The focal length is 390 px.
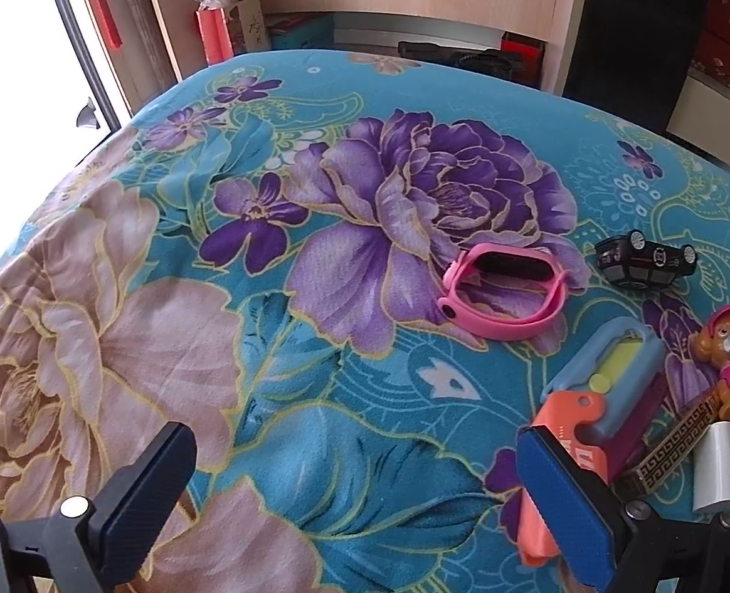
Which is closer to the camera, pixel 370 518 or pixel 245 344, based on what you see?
pixel 370 518

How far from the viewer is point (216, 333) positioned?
7.17 inches

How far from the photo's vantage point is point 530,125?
10.93 inches

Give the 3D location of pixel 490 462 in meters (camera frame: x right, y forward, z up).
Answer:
(0.052, 0.142, -0.068)

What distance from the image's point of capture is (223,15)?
2.995 ft

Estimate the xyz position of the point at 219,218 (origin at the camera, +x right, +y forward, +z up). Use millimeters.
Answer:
(-89, 222, 49)

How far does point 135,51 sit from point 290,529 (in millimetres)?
1507

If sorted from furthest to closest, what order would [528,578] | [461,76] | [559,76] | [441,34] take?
[441,34]
[559,76]
[461,76]
[528,578]

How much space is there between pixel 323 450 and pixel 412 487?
39mm

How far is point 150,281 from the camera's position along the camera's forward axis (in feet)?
0.653

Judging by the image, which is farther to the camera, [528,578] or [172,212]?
[172,212]

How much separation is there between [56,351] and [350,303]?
17.6cm

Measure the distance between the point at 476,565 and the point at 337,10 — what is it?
1.587 m

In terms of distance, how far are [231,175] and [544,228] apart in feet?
0.666

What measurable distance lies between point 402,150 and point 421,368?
0.162 metres

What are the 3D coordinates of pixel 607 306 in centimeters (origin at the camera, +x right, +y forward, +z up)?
(13.6, 18.5, -0.4)

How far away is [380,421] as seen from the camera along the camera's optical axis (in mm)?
156

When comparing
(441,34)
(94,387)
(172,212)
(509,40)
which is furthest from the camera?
(441,34)

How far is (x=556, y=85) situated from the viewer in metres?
0.757

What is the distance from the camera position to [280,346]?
177mm

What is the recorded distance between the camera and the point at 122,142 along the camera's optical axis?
285 mm

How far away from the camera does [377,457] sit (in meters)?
0.148

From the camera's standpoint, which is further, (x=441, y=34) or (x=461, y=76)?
(x=441, y=34)
